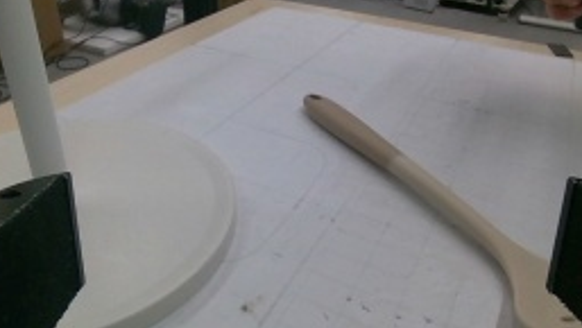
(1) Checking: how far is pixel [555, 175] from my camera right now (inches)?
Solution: 14.3 in
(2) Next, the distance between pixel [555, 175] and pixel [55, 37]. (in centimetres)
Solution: 220.8 cm
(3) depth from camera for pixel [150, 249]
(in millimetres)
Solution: 256 mm
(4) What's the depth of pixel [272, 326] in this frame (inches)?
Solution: 9.2 in
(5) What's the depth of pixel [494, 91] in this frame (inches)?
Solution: 19.1 in
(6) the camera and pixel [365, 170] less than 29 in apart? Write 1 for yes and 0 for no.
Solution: 1
